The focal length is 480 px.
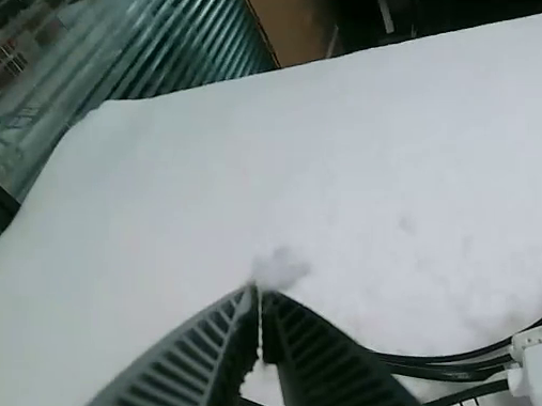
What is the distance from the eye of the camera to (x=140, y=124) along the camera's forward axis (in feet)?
1.86

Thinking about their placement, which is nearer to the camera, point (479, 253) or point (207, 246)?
point (479, 253)

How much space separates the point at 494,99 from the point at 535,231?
0.420ft

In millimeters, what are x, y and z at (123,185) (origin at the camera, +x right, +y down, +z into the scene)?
(-148, -18, 491)

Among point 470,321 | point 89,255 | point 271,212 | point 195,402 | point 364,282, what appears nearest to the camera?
point 195,402

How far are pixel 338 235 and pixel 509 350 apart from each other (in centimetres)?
13.5

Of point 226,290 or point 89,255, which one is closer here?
point 226,290

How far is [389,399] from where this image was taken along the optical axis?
0.09m

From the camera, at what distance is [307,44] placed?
4.323 feet

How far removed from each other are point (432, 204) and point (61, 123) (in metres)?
0.55

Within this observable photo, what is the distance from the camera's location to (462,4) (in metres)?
1.28

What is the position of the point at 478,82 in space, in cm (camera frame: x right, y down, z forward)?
(16.5, -9.6, 38.2)

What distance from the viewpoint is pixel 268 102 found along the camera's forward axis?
1.609 ft

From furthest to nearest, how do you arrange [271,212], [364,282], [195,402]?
[271,212] > [364,282] > [195,402]

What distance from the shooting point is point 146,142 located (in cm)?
53.2

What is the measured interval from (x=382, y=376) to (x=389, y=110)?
0.34m

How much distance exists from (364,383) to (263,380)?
0.21m

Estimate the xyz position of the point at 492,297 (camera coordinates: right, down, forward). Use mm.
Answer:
(121, 52, 261)

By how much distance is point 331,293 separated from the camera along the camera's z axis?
11.97 inches

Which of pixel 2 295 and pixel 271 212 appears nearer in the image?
pixel 271 212

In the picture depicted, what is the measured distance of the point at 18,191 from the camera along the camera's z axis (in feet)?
2.04

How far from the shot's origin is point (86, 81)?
0.72 m

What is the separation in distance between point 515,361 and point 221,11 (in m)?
0.94
